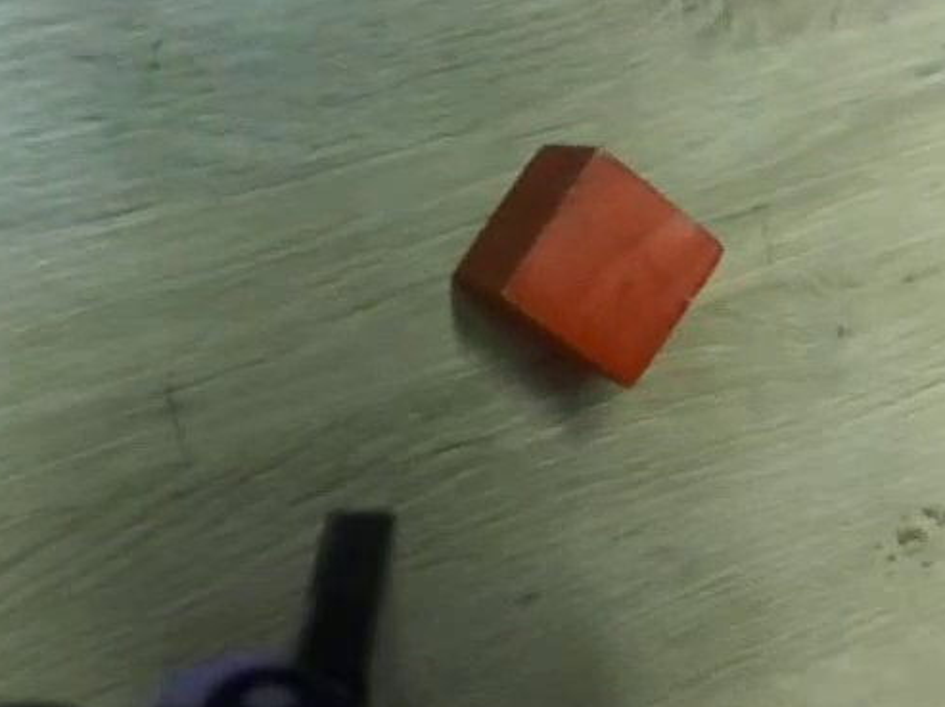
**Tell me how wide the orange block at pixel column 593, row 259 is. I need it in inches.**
2.0 in

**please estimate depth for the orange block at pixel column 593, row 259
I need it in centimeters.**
32.1 cm

